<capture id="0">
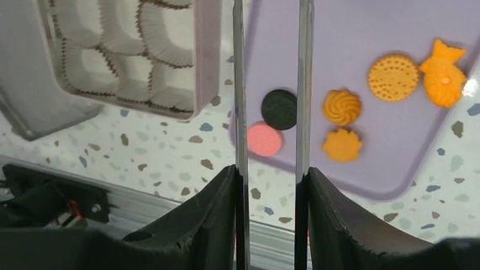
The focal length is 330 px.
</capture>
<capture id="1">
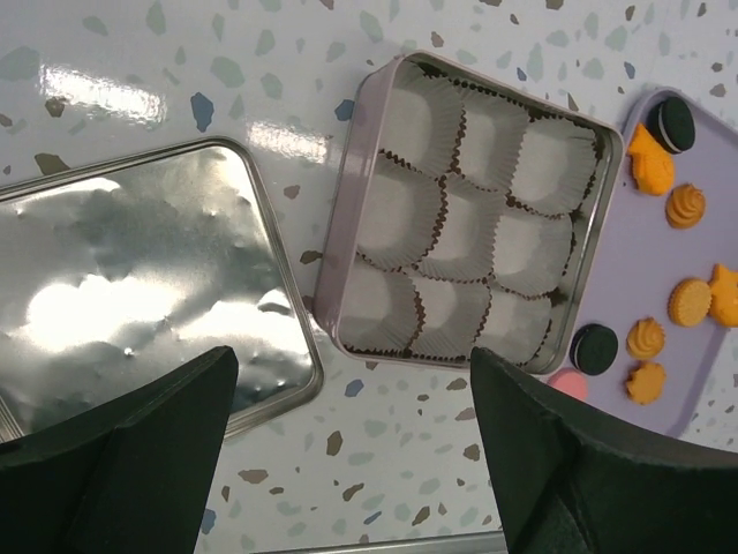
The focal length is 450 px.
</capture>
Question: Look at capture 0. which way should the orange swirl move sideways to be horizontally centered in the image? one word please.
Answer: left

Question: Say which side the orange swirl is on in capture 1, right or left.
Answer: right

